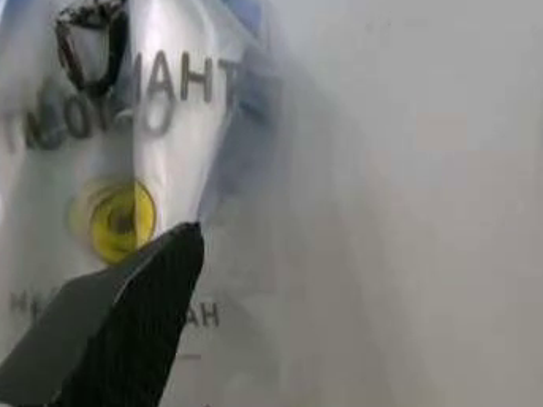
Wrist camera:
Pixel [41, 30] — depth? 493 mm
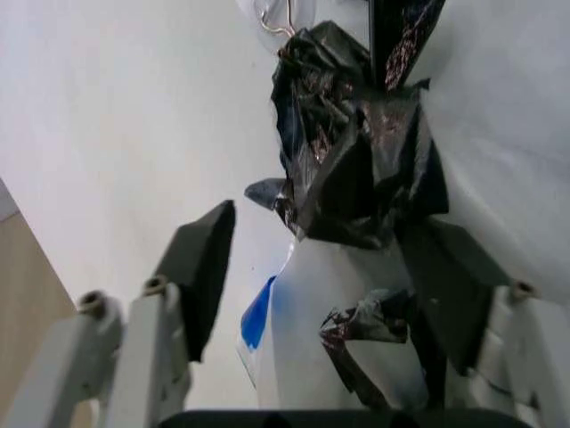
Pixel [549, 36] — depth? 106 mm
